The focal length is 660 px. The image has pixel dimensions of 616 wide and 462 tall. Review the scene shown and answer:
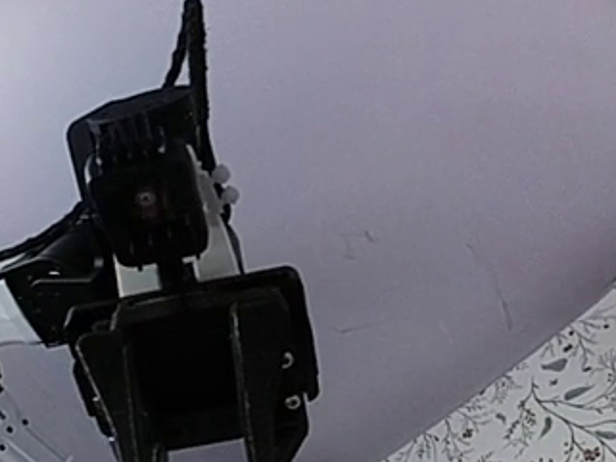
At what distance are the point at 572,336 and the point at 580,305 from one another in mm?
112

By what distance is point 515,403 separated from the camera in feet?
2.06

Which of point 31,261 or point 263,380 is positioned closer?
point 263,380

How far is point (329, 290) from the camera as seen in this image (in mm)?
717

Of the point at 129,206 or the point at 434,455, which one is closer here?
the point at 129,206

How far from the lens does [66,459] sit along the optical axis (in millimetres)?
519

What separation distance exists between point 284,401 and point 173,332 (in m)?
0.05

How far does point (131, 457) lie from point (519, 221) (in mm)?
610

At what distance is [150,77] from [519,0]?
415mm

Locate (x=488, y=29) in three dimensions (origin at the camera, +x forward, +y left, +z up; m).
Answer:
(0.684, -0.201, 0.222)

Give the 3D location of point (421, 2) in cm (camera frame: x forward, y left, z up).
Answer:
(67.2, -12.4, 24.6)

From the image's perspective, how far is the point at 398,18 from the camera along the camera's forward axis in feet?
2.21

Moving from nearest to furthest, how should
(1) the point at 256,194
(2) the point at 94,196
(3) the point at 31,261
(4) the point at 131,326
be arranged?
(2) the point at 94,196 → (4) the point at 131,326 → (3) the point at 31,261 → (1) the point at 256,194

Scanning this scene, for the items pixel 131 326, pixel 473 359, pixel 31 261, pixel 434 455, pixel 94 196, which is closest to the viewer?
pixel 94 196

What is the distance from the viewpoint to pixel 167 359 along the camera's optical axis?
0.829 ft

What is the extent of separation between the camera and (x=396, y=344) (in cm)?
73.6

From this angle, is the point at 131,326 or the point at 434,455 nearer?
the point at 131,326

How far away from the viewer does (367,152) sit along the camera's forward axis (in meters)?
0.69

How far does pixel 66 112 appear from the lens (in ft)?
2.14

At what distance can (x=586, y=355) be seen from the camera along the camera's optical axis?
2.009 ft

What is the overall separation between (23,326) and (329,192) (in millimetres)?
388

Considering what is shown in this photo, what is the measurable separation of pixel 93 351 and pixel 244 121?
0.47 metres

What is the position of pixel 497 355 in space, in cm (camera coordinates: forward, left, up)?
(75.1, -22.7, -14.8)
